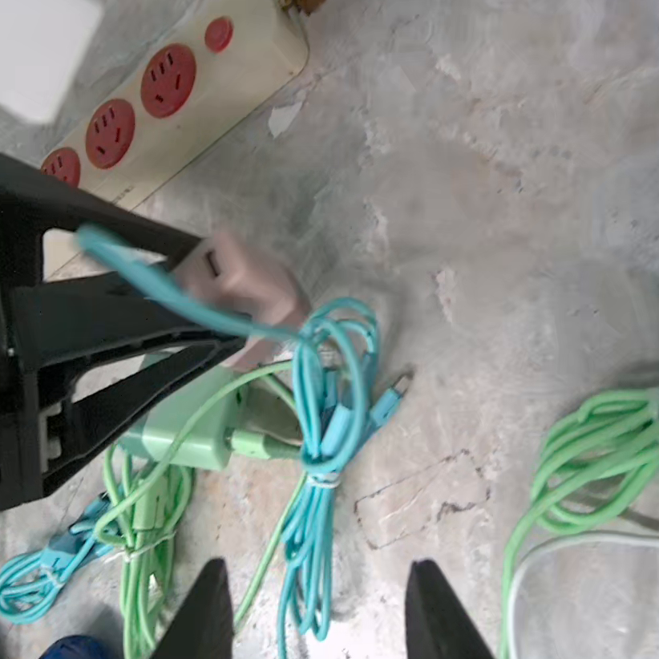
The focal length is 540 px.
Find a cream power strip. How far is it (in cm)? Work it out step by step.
Location: (236, 51)
Edge pixels: (144, 62), (212, 142)
Apparent size = sqrt((212 - 144)^2 + (142 - 62)^2) = 105 px
True size: about 5.2 cm
Depth = focal length * true size / apparent size = 540 * 5.2 / 105 = 26.7 cm
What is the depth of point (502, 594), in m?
0.192
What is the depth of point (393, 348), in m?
0.227
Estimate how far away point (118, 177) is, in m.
0.294
